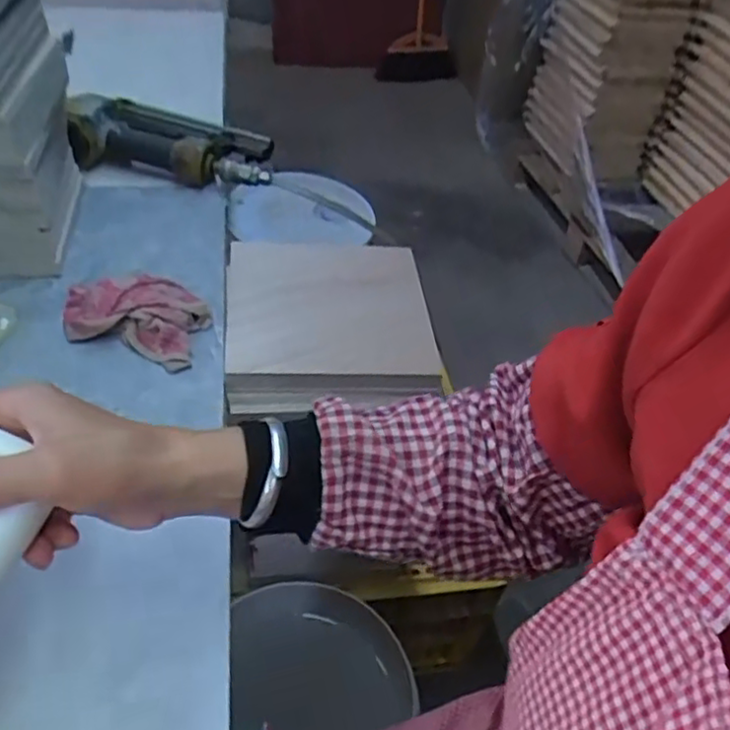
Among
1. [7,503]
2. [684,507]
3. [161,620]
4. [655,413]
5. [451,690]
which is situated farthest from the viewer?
[451,690]

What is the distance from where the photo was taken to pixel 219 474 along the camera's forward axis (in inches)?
13.12

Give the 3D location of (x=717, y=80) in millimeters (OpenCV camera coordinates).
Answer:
(957, -772, 1884)

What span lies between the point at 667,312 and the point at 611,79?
1884 millimetres

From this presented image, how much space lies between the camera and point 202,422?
528mm

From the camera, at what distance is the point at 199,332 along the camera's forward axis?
58.8 centimetres

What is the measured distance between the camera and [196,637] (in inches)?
15.91

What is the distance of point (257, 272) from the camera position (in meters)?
0.640

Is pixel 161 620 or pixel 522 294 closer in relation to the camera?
pixel 161 620

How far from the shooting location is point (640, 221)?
1954 mm

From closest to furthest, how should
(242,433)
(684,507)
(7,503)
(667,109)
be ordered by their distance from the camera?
(684,507), (7,503), (242,433), (667,109)

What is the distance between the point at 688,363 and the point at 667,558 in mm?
77

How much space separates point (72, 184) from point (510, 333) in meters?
1.548

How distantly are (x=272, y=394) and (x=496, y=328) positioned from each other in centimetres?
153.4

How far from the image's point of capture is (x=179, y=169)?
2.460ft

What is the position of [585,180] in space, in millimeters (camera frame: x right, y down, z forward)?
(645, -542, 2002)

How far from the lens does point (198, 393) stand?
54.1 centimetres

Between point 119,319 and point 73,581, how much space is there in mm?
245

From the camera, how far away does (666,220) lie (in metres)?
2.048

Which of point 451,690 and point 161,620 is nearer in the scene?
point 161,620

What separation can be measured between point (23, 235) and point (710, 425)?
0.586 metres

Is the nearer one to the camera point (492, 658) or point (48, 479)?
point (48, 479)

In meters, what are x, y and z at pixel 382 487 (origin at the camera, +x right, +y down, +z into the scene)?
(0.009, 0.068, 0.363)
